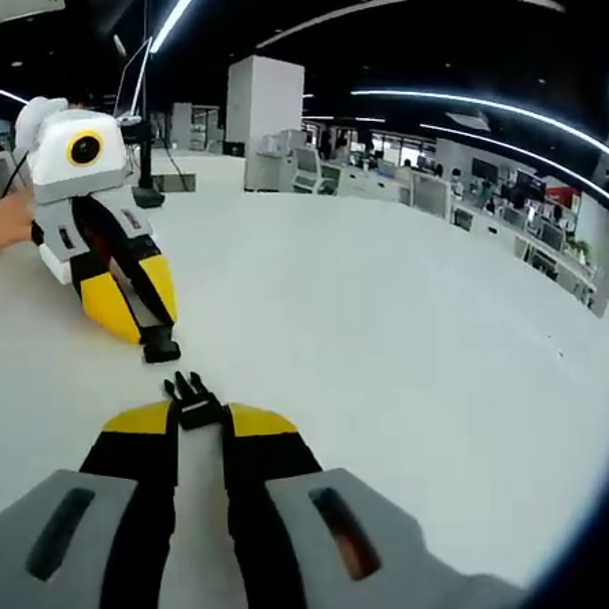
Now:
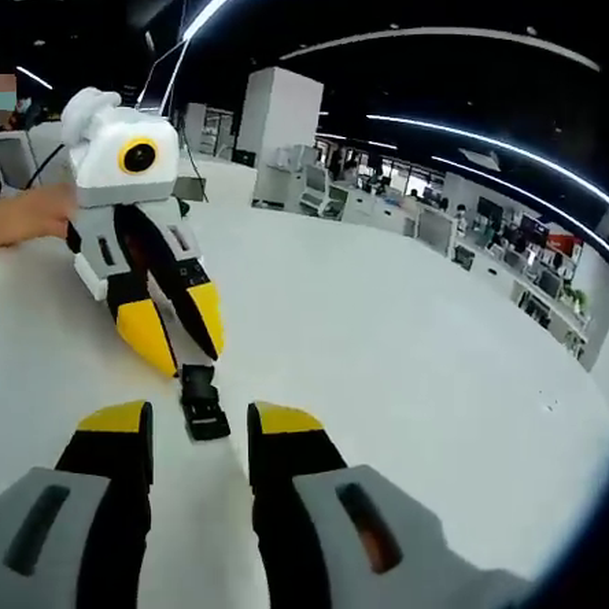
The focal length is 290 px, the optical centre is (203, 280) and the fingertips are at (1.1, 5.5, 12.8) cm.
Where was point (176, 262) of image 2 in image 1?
[128, 240]
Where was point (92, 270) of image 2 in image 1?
[55, 256]
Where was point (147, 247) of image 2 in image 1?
[104, 231]
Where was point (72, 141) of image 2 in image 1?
[28, 147]
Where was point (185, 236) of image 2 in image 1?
[137, 217]
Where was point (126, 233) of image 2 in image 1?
[86, 223]
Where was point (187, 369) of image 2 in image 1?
[145, 331]
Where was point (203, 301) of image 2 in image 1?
[154, 271]
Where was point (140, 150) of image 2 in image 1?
[84, 142]
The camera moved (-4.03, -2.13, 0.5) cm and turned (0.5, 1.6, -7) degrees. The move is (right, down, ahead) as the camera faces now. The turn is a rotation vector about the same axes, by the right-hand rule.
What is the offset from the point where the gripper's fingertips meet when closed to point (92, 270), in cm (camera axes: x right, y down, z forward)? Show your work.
Same point in image 1: (55, 256)
Lens distortion: too large to triangulate
Estimated depth ≈ 17.3 cm
Right of the camera ≈ -6.9 cm
Down from the camera ≈ -0.6 cm
Offset = (right, down, depth) - fingertips = (-6.9, -0.6, 17.3) - (1.1, 5.5, 12.8) = (-8.0, -6.1, 4.5) cm
Would the fingertips close on that exact spot? no
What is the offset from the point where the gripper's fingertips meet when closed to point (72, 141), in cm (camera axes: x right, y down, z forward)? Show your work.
Same point in image 1: (28, 147)
Lens distortion: too large to triangulate
Estimated depth ≈ 19.3 cm
Right of the camera ≈ -10.3 cm
Down from the camera ≈ -11.0 cm
Offset = (right, down, depth) - fingertips = (-10.3, -11.0, 19.3) - (1.1, 5.5, 12.8) = (-11.4, -16.5, 6.5) cm
Would the fingertips close on that exact spot? no
